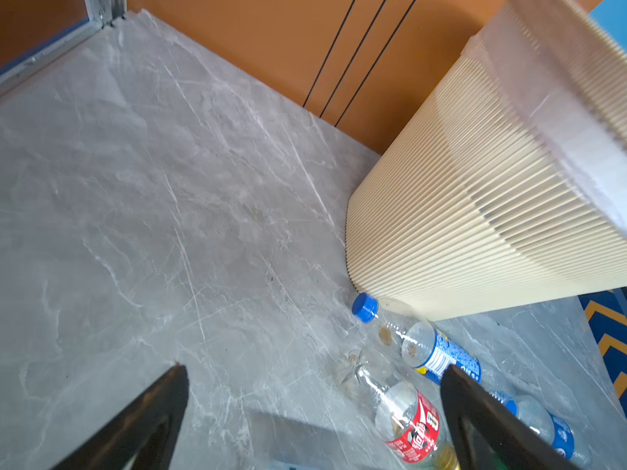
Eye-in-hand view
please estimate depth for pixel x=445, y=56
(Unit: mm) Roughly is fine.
406
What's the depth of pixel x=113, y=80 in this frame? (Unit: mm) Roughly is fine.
343
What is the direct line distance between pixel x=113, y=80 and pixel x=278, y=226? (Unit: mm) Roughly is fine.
278
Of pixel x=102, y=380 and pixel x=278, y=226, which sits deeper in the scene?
pixel x=278, y=226
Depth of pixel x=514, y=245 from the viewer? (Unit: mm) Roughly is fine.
222
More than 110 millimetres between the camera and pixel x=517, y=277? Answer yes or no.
yes
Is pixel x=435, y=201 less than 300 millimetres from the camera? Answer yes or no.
yes
